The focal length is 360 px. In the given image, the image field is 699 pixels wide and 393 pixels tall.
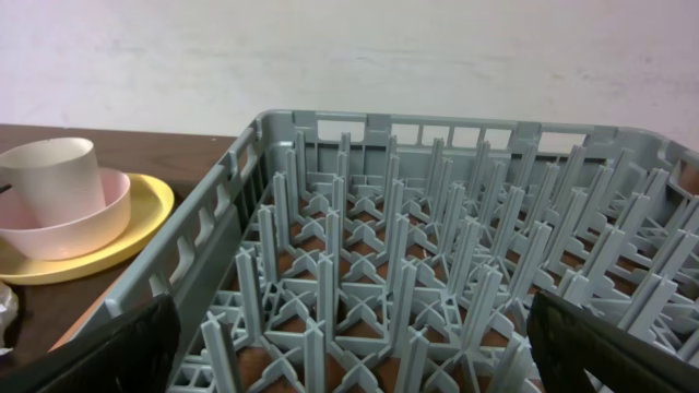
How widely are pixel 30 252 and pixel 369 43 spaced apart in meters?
0.475

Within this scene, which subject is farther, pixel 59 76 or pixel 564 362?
pixel 59 76

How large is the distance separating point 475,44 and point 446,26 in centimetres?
5.1

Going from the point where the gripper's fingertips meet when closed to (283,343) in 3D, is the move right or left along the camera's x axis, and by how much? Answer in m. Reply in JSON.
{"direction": "left", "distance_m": 0.045}

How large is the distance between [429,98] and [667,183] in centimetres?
31.4

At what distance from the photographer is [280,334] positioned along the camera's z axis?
0.828 ft

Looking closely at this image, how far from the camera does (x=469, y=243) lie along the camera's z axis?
0.275 meters

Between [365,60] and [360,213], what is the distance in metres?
0.258

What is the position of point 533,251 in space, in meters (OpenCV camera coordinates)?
(0.147, 0.044, 0.277)

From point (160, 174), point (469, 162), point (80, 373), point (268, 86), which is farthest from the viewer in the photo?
point (268, 86)

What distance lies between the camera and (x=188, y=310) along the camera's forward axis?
0.247 metres

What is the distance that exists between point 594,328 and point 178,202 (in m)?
0.452

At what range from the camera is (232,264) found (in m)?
0.326

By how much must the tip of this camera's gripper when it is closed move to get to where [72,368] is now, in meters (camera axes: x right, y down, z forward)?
(-0.047, -0.005, -0.034)

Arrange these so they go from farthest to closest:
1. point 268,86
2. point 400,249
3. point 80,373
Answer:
point 268,86, point 400,249, point 80,373

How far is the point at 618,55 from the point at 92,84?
0.826 m

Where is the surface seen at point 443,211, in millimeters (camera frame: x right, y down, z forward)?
(111, 18, 402)

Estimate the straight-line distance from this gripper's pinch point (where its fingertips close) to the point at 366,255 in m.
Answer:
0.234

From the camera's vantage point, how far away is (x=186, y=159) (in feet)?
1.780

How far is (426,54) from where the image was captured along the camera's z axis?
0.527 m

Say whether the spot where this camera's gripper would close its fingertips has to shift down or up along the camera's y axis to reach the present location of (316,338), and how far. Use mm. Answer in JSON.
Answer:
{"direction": "down", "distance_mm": 42}

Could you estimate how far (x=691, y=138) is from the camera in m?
0.552

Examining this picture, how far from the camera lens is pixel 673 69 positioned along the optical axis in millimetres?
505

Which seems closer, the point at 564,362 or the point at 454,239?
the point at 564,362

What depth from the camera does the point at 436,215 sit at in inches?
15.71

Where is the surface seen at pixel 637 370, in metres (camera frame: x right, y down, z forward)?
(0.050, 0.030, 0.061)

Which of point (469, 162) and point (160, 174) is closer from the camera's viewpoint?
point (469, 162)
